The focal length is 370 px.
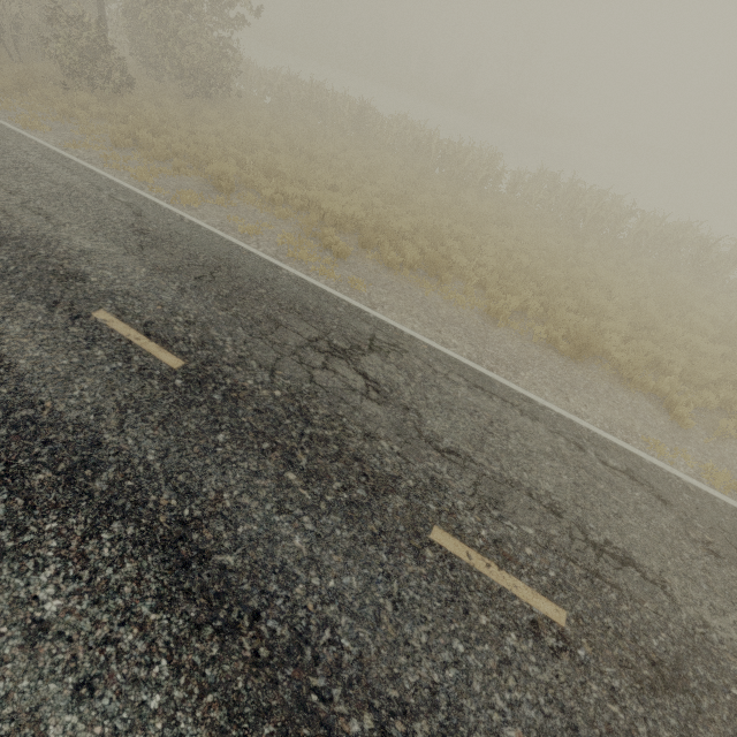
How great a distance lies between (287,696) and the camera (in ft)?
10.1

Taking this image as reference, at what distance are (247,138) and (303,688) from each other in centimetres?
1589

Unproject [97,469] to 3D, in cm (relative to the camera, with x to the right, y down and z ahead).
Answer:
(-297, 110, 403)

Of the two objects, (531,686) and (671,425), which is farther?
(671,425)

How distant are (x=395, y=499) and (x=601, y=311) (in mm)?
8928

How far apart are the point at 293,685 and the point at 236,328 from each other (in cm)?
481

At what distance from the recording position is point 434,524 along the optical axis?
4.43m

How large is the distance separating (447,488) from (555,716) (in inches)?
89.8

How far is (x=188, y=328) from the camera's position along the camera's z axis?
5910mm

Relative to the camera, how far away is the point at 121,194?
8.85m

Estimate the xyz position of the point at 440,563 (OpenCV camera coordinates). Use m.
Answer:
(0.80, 2.18, 4.11)

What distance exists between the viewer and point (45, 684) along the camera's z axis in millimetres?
2840

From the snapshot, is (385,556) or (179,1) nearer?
(385,556)

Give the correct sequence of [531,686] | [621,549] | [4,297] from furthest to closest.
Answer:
[4,297], [621,549], [531,686]

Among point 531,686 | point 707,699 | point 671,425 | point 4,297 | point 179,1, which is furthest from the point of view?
point 179,1

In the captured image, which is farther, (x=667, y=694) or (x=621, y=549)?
(x=621, y=549)

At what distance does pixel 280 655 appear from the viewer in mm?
3248

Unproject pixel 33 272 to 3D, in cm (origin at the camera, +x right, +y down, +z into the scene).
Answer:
(-547, -157, 602)

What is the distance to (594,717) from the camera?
3.42 m

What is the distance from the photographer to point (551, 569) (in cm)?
436

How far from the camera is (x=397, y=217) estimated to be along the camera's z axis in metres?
12.6
